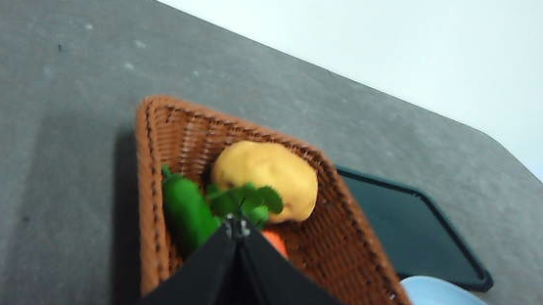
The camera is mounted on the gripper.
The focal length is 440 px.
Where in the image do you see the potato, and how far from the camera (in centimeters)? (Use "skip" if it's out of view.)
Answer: [265, 180], 34.5 centimetres
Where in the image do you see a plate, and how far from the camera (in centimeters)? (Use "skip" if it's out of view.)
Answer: [451, 298], 43.0 centimetres
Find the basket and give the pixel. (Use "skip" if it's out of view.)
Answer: [157, 199]
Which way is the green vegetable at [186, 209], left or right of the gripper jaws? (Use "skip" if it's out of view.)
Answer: left
